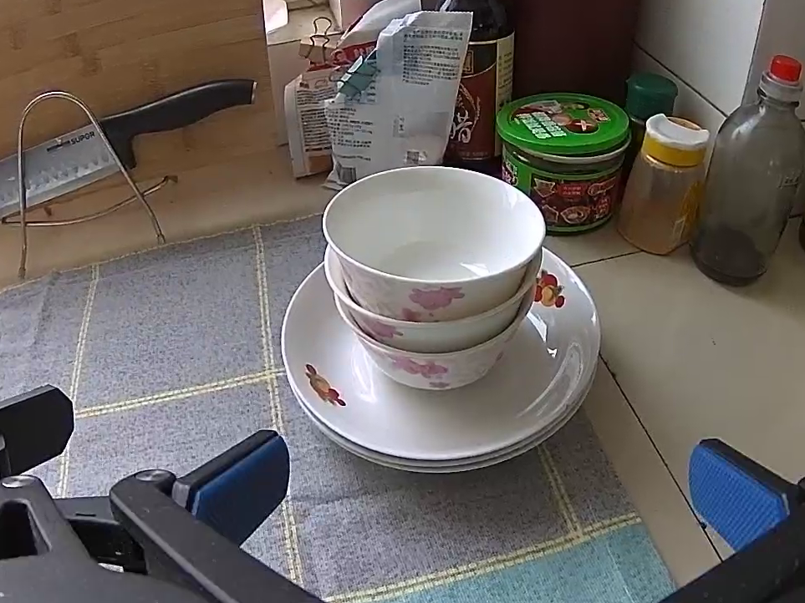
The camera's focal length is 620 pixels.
**Question:** How far is the bamboo cutting board near (119,0) from where the picture was taken? Tell me briefly.
**Answer:** The camera is 38.7 centimetres from the bamboo cutting board near (119,0).

**Question:** closest to cam between the steel knife near (59,166) and the white bowl near (430,245)? Tell me briefly.
**Answer:** The nearer one is the white bowl.

**Question:** I want to know how far the jar near (565,144) is from the camera. Tell me briefly.
**Answer:** Approximately 43.1 centimetres.

**Question:** will need to grip the jar near (565,144), how wide is it
Tell me briefly.
**Answer:** Maybe 9.0 centimetres.

